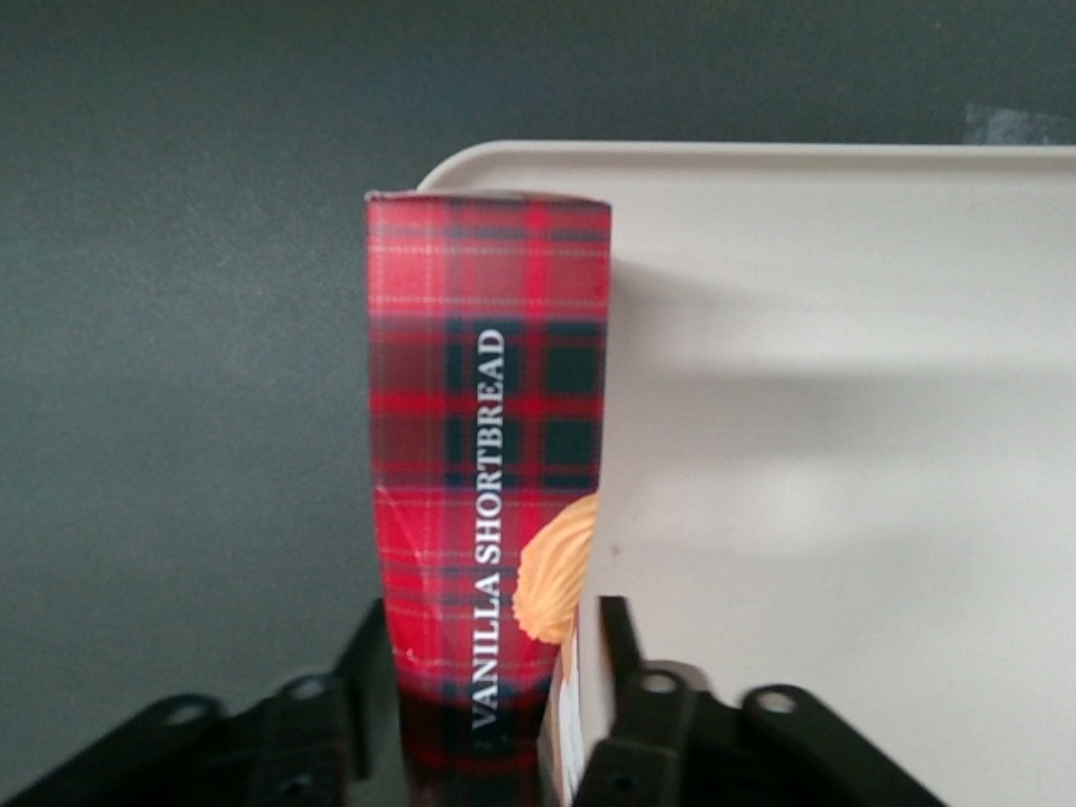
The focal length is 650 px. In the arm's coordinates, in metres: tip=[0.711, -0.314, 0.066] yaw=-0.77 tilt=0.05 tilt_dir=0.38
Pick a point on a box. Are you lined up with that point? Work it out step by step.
Box: at (483, 456)
Going straight down, the gripper lands at: (494, 621)
Error right in the picture ≈ 0.001 m
Error up in the picture ≈ 0.050 m
Picture right, in the arm's axes = (cos(yaw), sin(yaw)) = (cos(-0.77), sin(-0.77)) = (0.718, -0.696)
Picture up, in the arm's axes = (-sin(yaw), cos(yaw)) = (0.696, 0.718)
Move = error right × picture right + error up × picture up = 0.001 × (0.718, -0.696) + 0.050 × (0.696, 0.718) = (0.036, 0.035) m
Target = tip + move = (0.711, -0.314) + (0.036, 0.035) = (0.747, -0.279) m
Distance to move = √(0.036² + 0.035²) = 0.050 m
Lined up (within 0.02 m)? 0.050 ≥ 0.02, so no
